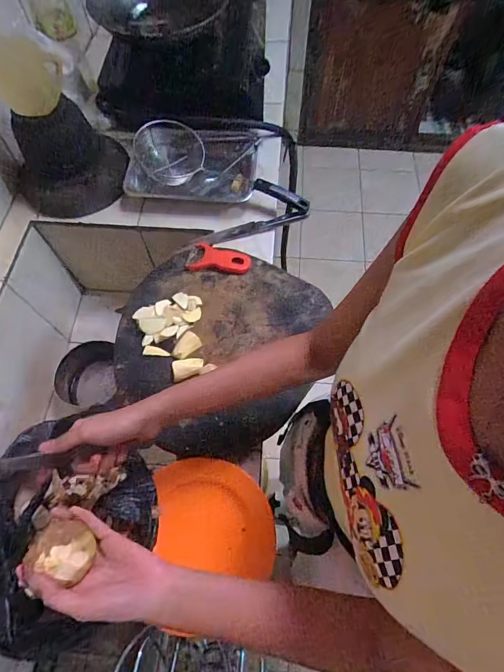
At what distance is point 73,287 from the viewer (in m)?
0.963

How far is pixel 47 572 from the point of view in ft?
1.101

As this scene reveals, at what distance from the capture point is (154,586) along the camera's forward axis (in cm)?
34.7

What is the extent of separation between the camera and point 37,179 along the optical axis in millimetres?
785

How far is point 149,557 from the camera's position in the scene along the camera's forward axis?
367 millimetres

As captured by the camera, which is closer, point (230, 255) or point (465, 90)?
point (230, 255)

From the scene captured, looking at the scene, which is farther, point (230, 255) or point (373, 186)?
point (373, 186)

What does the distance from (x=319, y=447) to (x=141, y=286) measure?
16.39 inches

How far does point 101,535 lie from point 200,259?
1.517 ft

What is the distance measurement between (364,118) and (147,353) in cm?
191.5

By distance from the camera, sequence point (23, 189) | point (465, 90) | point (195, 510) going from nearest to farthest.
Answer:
point (195, 510)
point (23, 189)
point (465, 90)

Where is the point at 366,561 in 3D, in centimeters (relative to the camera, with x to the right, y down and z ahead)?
(7.7, 15.1, 25.0)

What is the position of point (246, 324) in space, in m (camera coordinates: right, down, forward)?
(-0.010, -0.020, 0.639)

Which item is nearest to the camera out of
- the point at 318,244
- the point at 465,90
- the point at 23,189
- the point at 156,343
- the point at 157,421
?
the point at 157,421

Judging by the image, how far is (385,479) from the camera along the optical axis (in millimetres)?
243

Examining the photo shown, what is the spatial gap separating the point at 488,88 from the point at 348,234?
4.135 ft

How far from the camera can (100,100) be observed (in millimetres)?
876

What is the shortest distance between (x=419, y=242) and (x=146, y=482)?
0.446 metres

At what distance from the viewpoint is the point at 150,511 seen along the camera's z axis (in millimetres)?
484

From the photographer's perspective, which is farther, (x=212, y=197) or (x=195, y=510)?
(x=212, y=197)

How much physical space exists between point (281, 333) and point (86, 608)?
433 mm

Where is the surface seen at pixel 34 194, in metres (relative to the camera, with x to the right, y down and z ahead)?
(-0.467, -0.303, 0.801)

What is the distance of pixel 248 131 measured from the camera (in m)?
0.881
